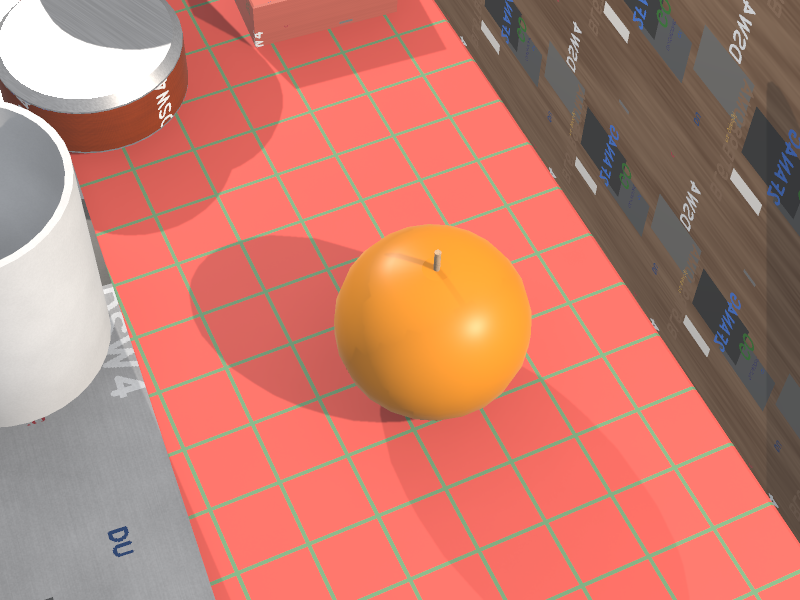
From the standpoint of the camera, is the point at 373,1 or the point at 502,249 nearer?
the point at 502,249

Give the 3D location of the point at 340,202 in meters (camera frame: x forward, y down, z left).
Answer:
(0.654, -0.043, 0.026)

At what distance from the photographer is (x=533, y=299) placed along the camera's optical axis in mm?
626

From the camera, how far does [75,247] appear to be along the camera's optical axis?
53.8cm

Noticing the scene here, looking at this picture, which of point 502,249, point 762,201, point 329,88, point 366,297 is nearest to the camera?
point 366,297

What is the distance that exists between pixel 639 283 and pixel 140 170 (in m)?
0.55

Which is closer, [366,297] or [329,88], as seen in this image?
[366,297]

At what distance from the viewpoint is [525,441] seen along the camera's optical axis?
586 millimetres

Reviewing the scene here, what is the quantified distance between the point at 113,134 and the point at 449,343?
0.20 metres

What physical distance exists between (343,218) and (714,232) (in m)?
0.41

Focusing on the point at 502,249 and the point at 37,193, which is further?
the point at 502,249

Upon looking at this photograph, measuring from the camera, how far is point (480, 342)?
1.777ft

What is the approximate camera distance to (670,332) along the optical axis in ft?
3.59

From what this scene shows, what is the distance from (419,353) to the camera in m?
0.54

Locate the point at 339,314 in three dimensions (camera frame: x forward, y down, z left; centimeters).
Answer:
(56.2, 0.6, 2.3)

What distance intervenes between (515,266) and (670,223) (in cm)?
42.4

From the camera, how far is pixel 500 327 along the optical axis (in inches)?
21.50

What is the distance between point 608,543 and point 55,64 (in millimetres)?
315

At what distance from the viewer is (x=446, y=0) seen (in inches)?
50.71

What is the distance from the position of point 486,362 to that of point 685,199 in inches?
19.38

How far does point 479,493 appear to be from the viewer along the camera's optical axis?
573 millimetres

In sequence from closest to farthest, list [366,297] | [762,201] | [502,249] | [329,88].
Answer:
[366,297] → [502,249] → [329,88] → [762,201]

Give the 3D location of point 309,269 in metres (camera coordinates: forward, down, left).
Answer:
(0.632, -0.013, 0.039)
